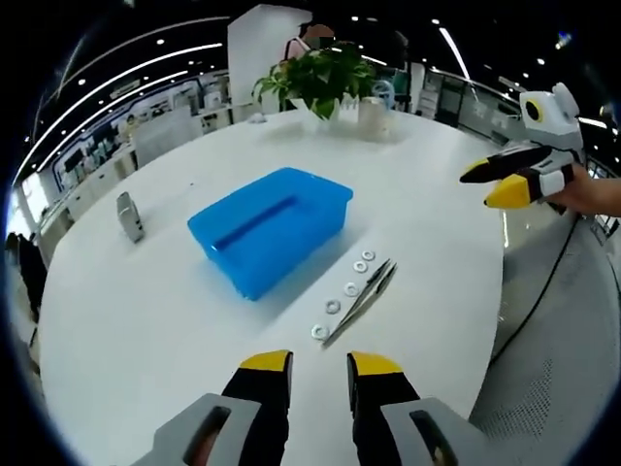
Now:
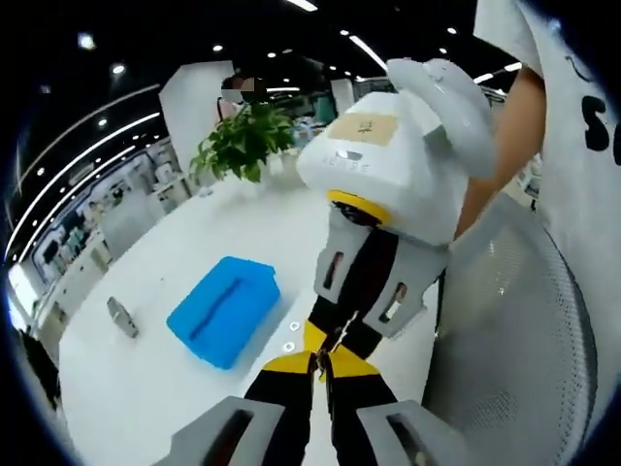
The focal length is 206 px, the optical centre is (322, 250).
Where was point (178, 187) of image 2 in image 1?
[222, 117]
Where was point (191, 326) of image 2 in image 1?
[220, 233]
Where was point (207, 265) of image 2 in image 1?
[253, 179]
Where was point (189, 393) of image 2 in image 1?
[191, 320]
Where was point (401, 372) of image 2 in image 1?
[466, 349]
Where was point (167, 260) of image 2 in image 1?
[203, 168]
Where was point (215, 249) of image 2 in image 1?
[266, 166]
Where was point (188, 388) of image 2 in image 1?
[191, 313]
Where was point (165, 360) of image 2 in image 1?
[169, 271]
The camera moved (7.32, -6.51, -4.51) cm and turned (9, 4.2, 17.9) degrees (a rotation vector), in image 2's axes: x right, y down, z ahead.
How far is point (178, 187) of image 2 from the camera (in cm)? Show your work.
Same point in image 1: (222, 117)
Lens distortion: too large to triangulate
Estimated depth: about 289.5 cm
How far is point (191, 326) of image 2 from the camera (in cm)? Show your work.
Same point in image 1: (220, 233)
Lens distortion: too large to triangulate
Estimated depth: about 27.5 cm
